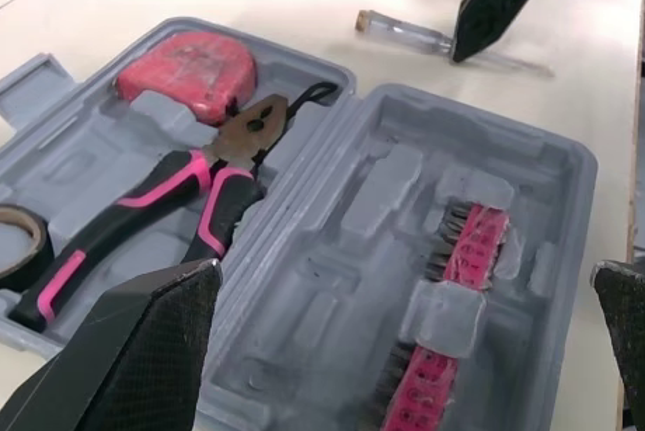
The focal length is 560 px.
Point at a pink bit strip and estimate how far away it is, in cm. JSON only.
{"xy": [46, 298], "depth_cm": 19.7}
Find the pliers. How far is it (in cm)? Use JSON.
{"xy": [220, 167], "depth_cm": 25.5}
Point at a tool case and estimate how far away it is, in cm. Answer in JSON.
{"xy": [327, 289], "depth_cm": 22.4}
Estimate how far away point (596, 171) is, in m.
0.274
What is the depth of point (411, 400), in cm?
19.0
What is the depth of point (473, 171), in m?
0.266
